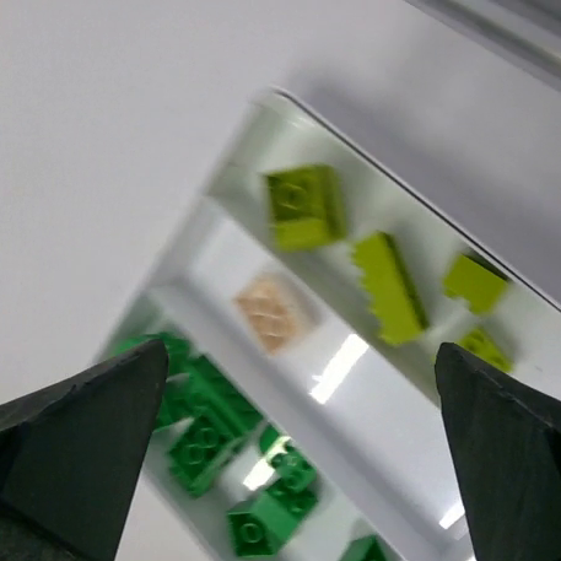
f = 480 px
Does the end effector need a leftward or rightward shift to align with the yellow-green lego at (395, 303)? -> For alignment with the yellow-green lego at (395, 303), the direction of travel is right.
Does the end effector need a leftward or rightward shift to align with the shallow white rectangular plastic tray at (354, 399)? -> For alignment with the shallow white rectangular plastic tray at (354, 399), the direction of travel is right.
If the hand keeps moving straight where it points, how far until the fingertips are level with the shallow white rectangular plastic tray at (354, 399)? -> The shallow white rectangular plastic tray at (354, 399) lies ahead of the gripper tips, along the gripper axis, by 6.8 cm.
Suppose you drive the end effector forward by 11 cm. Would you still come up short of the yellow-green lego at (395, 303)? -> no
